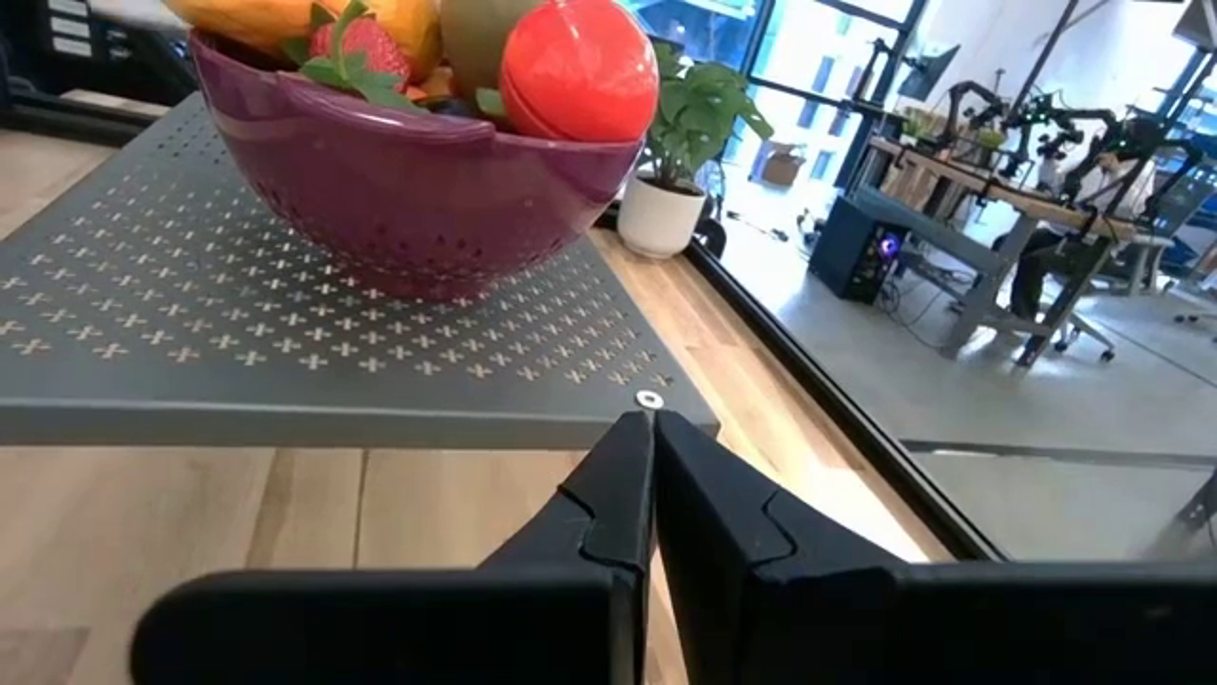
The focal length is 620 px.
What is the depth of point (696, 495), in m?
0.08
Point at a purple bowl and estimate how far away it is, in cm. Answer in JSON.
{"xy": [442, 200], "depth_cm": 16.2}
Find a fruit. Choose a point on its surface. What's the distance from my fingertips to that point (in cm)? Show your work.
Where the fingertips would meet: pixel (666, 444), depth ≈ 10.9 cm
Fruit: pixel (580, 73), depth ≈ 18.9 cm
Forward = object depth − fingertip depth = 18.9 − 10.9 = 8.0 cm
Right of the fingertips ≈ -1.8 cm
Down from the fingertips ≈ -9.9 cm
Distance = √(forward² + right² + down²) = √(8.0² + (-1.8)² + (-9.9)²) = 12.9 cm
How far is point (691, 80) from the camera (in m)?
0.63
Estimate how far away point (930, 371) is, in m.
3.08
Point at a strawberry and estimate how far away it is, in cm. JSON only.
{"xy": [383, 54], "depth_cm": 18.5}
